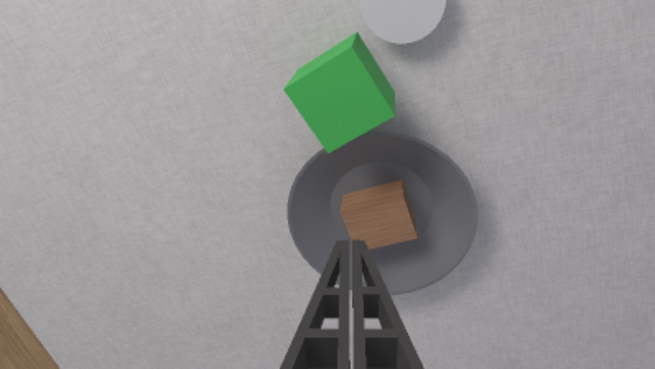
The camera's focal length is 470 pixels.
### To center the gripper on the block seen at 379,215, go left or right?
Right

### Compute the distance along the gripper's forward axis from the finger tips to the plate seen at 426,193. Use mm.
211 millimeters

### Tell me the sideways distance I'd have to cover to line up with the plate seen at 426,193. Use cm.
Right 6.7 centimeters

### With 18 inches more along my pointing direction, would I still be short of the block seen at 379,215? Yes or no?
No

